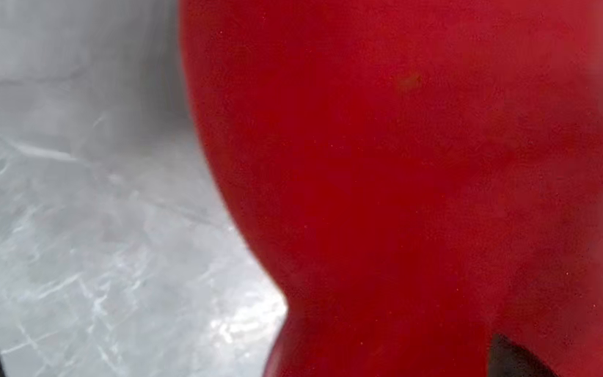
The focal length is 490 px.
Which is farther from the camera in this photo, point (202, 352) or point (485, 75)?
point (202, 352)

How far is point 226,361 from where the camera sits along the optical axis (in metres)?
0.143

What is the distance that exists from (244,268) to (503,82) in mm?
73

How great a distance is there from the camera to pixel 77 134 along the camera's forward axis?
0.415 ft

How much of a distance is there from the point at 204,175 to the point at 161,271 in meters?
0.031

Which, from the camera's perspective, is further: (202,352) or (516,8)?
(202,352)

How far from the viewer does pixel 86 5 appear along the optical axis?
0.112 m

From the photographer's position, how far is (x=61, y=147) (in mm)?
129

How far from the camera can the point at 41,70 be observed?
12.2 cm

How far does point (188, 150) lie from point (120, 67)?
2.6 cm

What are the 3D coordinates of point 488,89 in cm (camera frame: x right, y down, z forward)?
(3.7, -2.0, 10.4)

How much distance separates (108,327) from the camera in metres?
0.149

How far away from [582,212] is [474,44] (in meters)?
0.039

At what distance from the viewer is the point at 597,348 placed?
118 mm

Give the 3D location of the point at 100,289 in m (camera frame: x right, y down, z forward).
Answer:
(-0.058, 0.027, 0.144)

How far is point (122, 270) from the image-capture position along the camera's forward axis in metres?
0.140

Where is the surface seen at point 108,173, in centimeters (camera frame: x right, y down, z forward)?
(-5.2, -0.4, 12.9)

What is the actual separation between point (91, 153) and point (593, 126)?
0.115 m

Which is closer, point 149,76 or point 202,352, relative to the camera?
point 149,76

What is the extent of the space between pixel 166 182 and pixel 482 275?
75 mm

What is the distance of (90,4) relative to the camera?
0.368ft
